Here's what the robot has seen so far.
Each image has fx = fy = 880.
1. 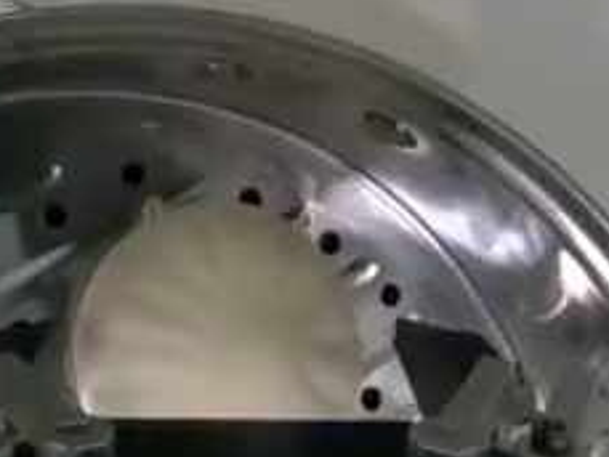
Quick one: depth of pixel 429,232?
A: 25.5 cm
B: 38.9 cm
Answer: A
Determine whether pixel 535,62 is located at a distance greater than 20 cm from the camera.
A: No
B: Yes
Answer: B
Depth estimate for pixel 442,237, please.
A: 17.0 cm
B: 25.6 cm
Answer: B
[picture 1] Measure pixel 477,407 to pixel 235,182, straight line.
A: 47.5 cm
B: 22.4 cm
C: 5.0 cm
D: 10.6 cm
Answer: D
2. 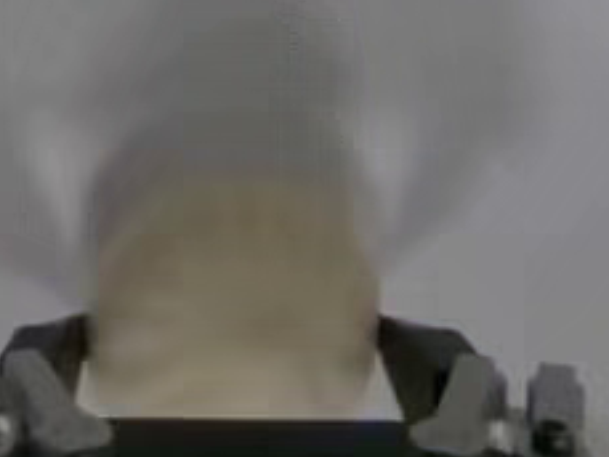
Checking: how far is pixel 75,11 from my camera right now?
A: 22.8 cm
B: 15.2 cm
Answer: A
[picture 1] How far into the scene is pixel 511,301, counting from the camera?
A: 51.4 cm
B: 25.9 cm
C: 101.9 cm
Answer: B
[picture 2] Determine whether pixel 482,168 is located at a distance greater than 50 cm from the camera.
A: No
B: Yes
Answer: A
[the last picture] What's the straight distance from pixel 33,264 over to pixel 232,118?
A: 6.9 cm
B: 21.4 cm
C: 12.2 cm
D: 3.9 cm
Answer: A
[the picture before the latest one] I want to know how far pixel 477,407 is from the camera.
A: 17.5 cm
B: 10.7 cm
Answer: A
